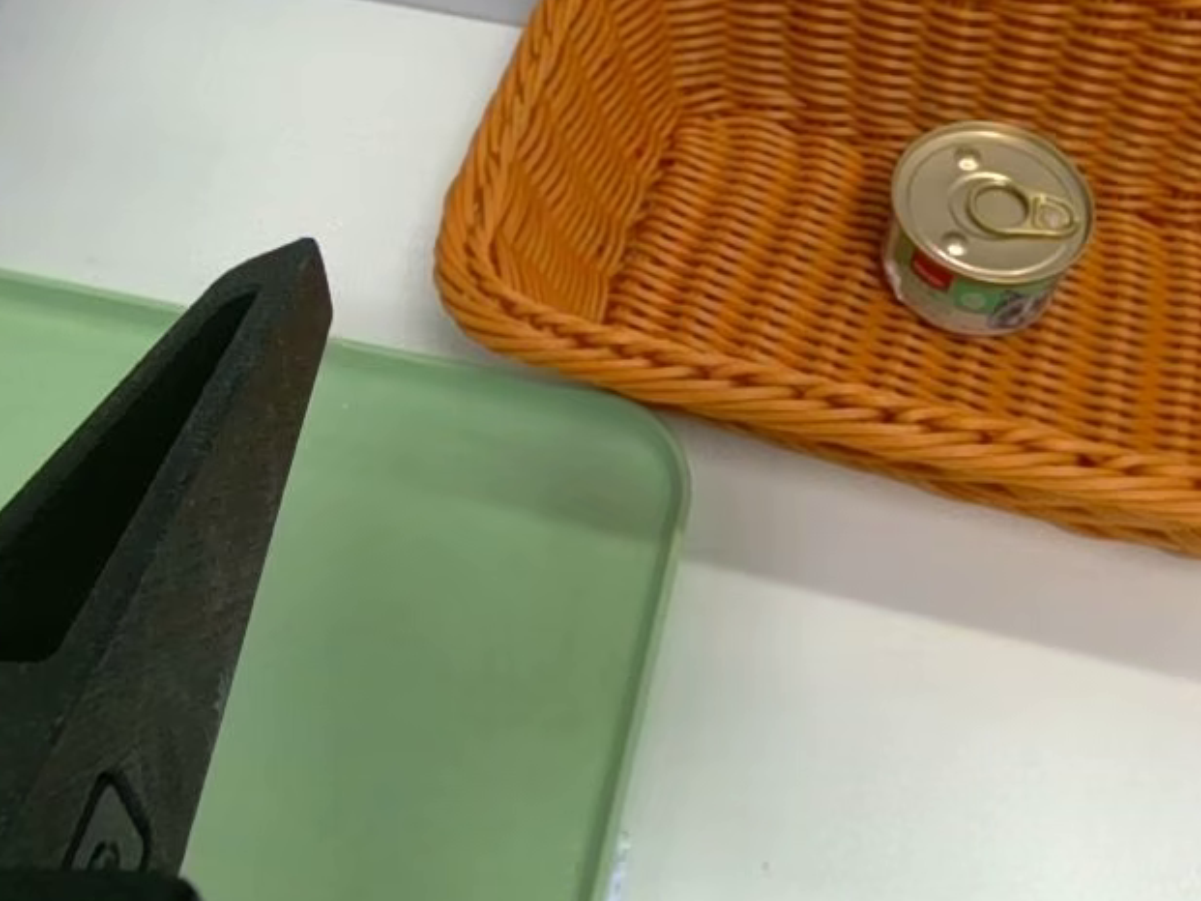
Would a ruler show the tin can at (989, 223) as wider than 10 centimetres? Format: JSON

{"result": false}

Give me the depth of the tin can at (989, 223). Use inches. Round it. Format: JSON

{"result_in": 16}

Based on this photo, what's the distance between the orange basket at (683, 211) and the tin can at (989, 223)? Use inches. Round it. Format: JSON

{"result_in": 4}

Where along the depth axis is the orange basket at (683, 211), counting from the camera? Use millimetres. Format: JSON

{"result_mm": 450}

